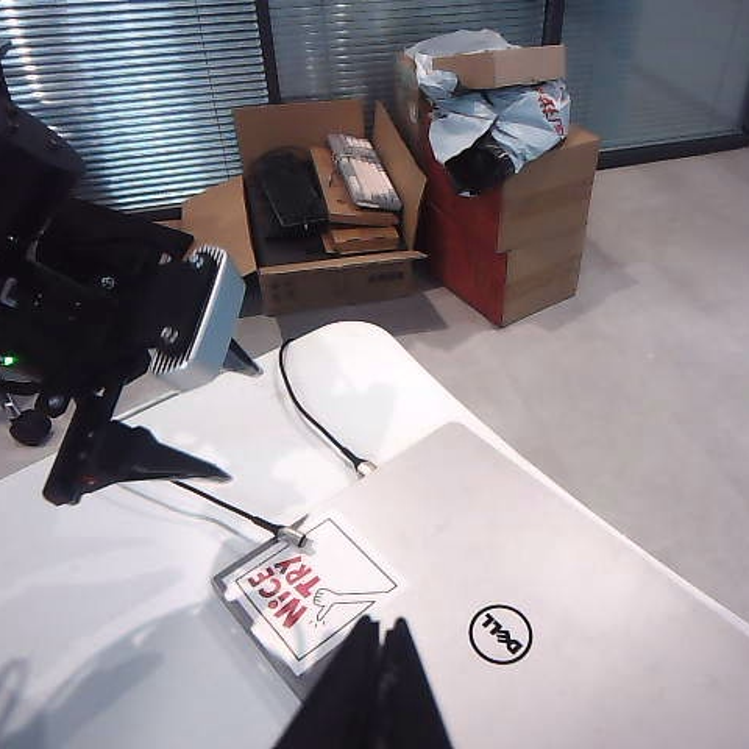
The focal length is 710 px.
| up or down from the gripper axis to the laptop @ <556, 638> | Down. |
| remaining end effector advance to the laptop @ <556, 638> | 233 mm. |
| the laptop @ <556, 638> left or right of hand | Right. |
